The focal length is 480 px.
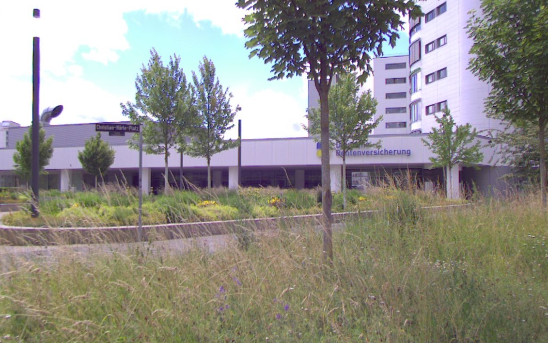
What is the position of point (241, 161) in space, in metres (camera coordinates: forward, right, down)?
(45.47, -3.20, -0.87)

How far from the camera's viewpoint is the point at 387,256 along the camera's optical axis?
6524mm

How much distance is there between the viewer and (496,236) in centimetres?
752

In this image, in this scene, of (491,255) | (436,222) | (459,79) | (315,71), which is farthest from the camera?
(459,79)

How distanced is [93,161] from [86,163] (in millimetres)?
850

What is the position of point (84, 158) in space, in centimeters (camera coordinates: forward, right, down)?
(4058, -1651, -108)

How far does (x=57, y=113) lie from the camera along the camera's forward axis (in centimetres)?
6472

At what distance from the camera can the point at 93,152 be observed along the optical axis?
133 feet

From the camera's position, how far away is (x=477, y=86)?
47.2 m

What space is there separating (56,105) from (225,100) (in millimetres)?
49449

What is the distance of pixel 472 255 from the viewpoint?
21.4 feet

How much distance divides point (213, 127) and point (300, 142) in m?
21.4

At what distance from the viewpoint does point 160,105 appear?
64.6 ft

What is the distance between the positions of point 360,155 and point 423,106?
15.6 meters

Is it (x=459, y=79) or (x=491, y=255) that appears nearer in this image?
(x=491, y=255)

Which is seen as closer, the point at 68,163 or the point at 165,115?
the point at 165,115

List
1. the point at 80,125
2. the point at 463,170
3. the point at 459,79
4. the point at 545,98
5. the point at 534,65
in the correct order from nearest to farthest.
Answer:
the point at 534,65, the point at 545,98, the point at 463,170, the point at 459,79, the point at 80,125

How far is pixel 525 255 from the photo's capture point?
22.8 feet

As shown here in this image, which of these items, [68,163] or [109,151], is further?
[68,163]

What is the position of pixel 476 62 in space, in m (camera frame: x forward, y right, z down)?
(12.84, 5.15, -2.68)

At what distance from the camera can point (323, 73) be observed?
5.97m

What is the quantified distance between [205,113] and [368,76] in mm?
16884

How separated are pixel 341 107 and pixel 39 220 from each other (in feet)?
43.3
